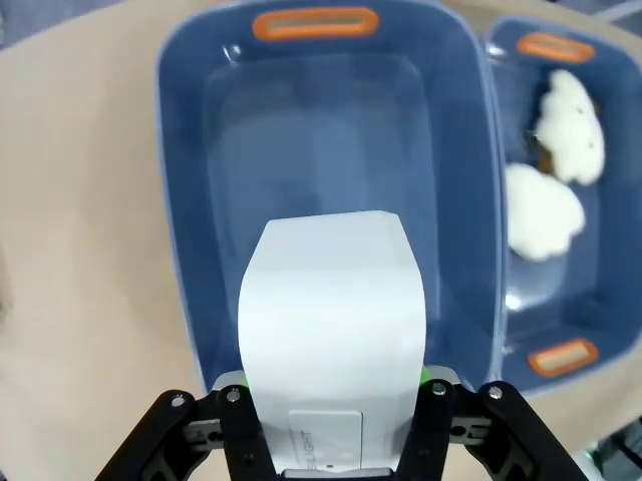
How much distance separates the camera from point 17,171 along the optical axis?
25.6cm

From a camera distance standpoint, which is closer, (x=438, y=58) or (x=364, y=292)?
(x=364, y=292)

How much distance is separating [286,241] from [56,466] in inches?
18.72

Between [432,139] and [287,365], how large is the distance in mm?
245

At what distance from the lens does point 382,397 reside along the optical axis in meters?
0.089

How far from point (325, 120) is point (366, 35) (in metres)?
0.075

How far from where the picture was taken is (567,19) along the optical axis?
280 mm

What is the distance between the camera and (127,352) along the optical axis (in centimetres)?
29.6

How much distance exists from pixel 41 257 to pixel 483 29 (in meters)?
0.472

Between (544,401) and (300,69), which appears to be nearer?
(300,69)

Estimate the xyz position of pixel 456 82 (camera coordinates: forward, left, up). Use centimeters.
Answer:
(22.3, -9.5, 11.3)

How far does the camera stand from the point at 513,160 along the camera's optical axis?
29.0 centimetres

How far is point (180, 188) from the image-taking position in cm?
20.4

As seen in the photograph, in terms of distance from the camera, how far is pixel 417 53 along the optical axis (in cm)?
24.7

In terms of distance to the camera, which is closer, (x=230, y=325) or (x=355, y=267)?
(x=355, y=267)

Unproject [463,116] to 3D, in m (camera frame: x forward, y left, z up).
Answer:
(0.225, -0.098, 0.089)

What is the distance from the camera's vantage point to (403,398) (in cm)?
8.9

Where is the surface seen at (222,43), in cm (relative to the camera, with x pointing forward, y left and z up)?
(21.2, 6.6, 13.6)

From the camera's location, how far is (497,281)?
0.217m

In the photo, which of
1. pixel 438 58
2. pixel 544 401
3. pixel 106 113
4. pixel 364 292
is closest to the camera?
pixel 364 292

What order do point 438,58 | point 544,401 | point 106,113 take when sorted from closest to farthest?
point 438,58 < point 106,113 < point 544,401

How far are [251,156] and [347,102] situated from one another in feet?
0.285

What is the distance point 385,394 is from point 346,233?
0.046 metres
